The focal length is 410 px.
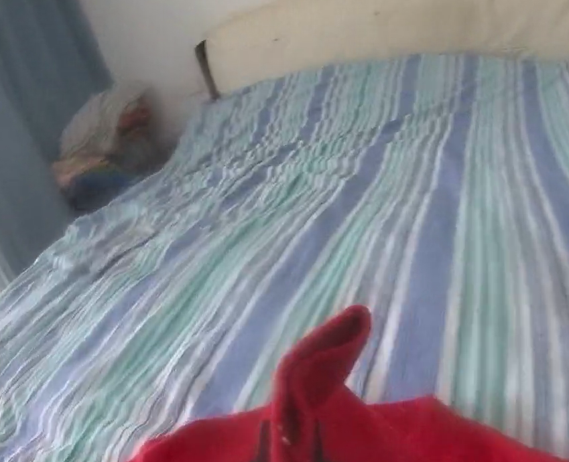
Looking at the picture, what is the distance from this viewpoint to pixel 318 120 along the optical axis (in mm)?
1312

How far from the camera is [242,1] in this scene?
1665 mm

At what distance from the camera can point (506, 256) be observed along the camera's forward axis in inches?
17.72

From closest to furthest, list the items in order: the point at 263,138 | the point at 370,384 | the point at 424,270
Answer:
the point at 370,384 < the point at 424,270 < the point at 263,138

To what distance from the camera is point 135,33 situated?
2.04m

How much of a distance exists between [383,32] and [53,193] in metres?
1.66

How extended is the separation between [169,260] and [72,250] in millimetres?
511

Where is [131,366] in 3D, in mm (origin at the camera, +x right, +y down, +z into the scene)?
(-211, 177, 510)

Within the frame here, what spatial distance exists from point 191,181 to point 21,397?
85.4 centimetres

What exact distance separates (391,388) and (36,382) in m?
0.56

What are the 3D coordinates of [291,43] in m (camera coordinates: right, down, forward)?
(0.028, -0.763, 1.538)

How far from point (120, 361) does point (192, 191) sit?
2.288ft

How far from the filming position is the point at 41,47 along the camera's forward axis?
6.244 ft

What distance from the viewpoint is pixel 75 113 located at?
6.892ft

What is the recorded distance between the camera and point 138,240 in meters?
0.96

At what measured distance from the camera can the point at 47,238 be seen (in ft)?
5.92

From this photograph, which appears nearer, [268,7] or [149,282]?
[149,282]

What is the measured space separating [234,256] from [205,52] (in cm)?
149.5

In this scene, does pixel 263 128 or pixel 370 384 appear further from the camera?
pixel 263 128

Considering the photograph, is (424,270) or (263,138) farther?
(263,138)

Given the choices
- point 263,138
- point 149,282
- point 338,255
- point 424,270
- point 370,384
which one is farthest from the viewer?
point 263,138

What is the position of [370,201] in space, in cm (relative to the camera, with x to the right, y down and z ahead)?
(15.5, -5.6, 73.5)

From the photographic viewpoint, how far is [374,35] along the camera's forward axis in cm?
136.4
